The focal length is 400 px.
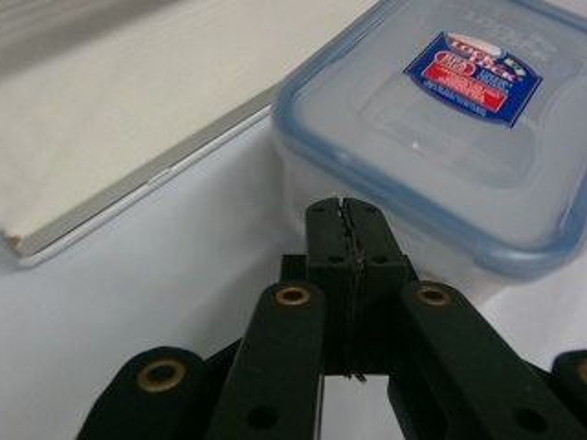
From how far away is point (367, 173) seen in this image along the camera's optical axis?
105 millimetres

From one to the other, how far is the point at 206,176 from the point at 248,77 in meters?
0.050

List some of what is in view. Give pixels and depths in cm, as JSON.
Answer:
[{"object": "box", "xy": [465, 138], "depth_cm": 11.2}]

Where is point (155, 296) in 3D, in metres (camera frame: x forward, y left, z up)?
(0.136, 0.047, -0.026)

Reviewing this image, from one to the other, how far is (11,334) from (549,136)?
176mm

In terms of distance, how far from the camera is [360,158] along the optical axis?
106mm

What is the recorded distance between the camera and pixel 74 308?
13.3cm

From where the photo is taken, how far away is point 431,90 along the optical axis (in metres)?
0.122

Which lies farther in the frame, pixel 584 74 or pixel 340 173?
pixel 584 74

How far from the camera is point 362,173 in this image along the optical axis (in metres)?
0.105

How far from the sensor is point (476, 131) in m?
0.114

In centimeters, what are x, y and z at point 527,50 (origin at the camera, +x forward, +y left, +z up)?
(13.7, -8.2, 5.9)

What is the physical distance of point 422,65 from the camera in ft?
0.422

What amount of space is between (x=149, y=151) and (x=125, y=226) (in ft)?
0.097

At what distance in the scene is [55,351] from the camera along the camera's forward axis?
125mm

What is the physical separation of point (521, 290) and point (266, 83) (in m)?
0.133

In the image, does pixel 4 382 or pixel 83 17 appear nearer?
pixel 4 382

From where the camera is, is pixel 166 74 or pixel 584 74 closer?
pixel 584 74
